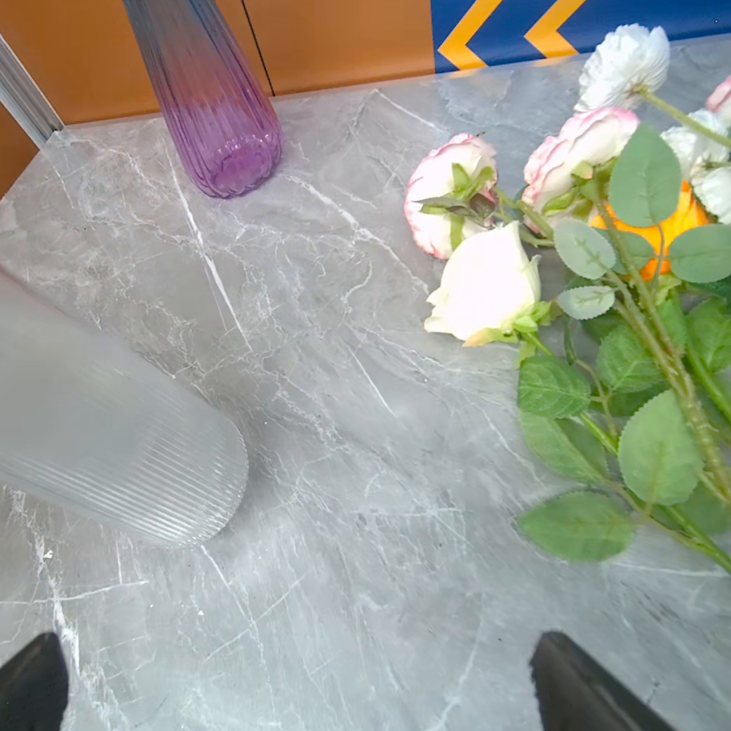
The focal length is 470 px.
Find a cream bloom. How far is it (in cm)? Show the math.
Location: (485, 296)
Endpoints: (459, 246), (493, 329)
Span in the image = √((493 − 459)² + (329 − 246)²) = 90 px
Actual span ≈ 5.3 cm
Distance = focal length × actual span ÷ span in the image = 470 × 5.3 ÷ 90 = 27.7 cm
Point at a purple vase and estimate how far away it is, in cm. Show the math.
Location: (223, 123)
Endpoints: (156, 95), (245, 59)
Span in the image = √((245 − 156)² + (95 − 59)²) = 96 px
Actual span ≈ 8.5 cm
Distance = focal length × actual span ÷ span in the image = 470 × 8.5 ÷ 96 = 41.6 cm
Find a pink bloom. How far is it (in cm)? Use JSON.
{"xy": [466, 149], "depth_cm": 31.8}
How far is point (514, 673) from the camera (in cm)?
22.6
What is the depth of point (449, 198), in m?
0.33
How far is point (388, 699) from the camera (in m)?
0.24
